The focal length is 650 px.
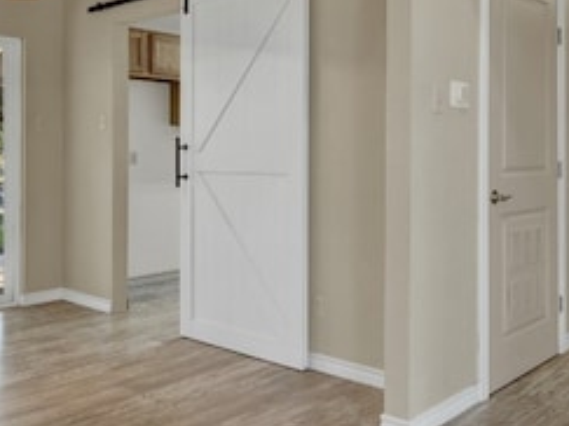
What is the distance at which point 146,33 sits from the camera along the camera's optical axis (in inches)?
238

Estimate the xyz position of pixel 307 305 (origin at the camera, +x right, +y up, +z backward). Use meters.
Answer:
(0.16, -0.52, -3.82)

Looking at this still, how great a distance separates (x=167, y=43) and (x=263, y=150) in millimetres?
2752

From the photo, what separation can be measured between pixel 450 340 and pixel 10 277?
4.08 m

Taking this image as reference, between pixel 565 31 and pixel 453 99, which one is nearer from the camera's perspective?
pixel 453 99

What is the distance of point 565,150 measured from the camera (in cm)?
376

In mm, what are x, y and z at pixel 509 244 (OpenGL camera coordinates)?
(1207, -167, -3346)

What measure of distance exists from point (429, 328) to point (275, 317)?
131 centimetres

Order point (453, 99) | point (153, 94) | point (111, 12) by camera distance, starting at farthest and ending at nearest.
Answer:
point (153, 94) > point (111, 12) > point (453, 99)

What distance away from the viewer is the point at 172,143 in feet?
22.8

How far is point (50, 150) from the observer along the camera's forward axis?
5869 mm

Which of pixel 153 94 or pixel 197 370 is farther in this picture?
pixel 153 94

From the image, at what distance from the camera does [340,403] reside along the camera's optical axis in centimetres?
331

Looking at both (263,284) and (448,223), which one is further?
(263,284)

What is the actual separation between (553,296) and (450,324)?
110cm

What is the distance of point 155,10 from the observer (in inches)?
189

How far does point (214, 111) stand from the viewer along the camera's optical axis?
4264 millimetres

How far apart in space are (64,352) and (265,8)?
2.48 meters

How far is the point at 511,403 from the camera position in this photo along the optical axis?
3156 mm

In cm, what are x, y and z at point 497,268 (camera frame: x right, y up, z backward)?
(111, -28, -327)

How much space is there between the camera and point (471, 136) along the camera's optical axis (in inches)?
119

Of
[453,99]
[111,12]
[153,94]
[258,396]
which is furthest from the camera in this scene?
[153,94]

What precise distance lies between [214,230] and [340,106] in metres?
1.30
